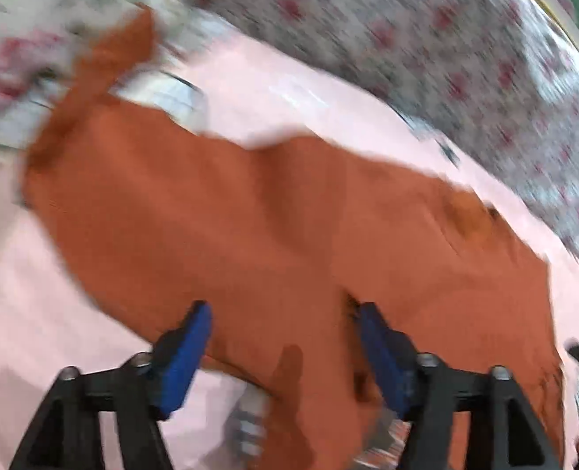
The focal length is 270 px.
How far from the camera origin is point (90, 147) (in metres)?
0.163

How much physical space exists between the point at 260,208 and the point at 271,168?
3.5 centimetres

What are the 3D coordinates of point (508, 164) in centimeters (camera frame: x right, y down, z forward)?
(42.4, -13.6, 38.9)

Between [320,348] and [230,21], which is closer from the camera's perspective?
[320,348]

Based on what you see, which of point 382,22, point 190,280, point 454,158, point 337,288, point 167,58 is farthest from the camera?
point 454,158

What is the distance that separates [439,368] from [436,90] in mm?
417

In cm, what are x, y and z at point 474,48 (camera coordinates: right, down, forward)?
(27.2, -27.3, 26.1)

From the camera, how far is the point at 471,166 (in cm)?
38.3

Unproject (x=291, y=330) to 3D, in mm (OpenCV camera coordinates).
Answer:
(1, 56, 155)

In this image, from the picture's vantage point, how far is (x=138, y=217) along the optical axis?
0.156 metres

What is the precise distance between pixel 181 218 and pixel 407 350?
0.150 m

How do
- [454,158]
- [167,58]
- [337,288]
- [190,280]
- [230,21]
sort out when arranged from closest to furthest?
[190,280] < [337,288] < [167,58] < [230,21] < [454,158]

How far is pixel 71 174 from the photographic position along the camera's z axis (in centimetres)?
14.9

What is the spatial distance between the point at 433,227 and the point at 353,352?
17.3 centimetres

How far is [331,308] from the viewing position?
17.2 centimetres

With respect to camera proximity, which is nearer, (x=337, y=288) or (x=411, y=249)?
(x=337, y=288)

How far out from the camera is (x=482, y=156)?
396 millimetres

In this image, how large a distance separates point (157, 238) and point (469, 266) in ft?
0.981

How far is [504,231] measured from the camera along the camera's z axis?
1.057 ft

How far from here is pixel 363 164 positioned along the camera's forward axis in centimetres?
26.1

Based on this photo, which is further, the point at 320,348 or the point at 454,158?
the point at 454,158

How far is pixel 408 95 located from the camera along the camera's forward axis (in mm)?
355

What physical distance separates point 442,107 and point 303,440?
0.461 m
